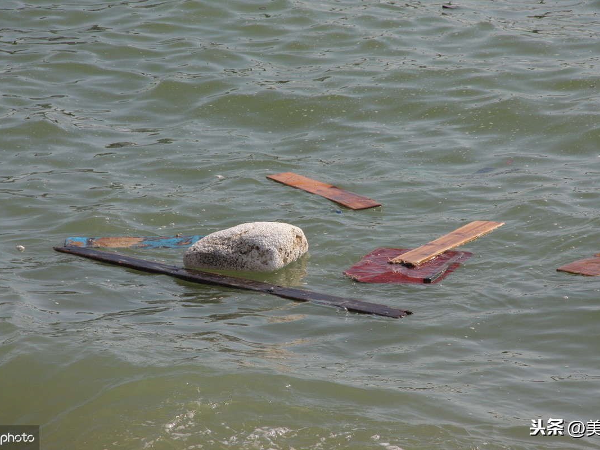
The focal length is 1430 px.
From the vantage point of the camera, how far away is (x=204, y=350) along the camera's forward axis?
10233 millimetres

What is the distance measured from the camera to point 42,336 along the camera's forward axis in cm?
1060

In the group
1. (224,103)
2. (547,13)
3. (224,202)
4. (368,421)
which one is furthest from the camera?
(547,13)

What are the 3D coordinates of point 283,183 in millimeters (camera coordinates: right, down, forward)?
(-219, -543, 18612)

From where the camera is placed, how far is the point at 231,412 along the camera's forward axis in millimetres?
8825

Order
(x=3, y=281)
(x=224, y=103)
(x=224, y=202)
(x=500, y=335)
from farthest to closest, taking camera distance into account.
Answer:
1. (x=224, y=103)
2. (x=224, y=202)
3. (x=3, y=281)
4. (x=500, y=335)

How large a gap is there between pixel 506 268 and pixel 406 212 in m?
3.31

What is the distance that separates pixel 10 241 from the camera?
50.6ft

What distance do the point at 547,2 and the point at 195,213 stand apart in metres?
16.7

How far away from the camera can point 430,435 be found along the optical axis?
8.34 m

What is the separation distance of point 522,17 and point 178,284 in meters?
18.2

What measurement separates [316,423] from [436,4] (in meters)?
24.3

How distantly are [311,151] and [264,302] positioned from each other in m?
8.77

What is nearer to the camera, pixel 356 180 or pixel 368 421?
pixel 368 421

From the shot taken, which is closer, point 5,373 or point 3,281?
point 5,373

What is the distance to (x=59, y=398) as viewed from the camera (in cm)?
919

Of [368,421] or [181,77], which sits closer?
[368,421]

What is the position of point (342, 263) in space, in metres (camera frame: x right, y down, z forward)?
(0.43, 0.38, 14.29)

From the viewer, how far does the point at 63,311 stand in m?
11.8

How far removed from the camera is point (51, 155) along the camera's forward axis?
20.6 m

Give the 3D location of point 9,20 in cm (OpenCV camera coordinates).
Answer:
(-610, -429, 3014)

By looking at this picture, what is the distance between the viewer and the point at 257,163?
20.1 meters

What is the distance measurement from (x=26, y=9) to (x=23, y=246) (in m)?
17.0
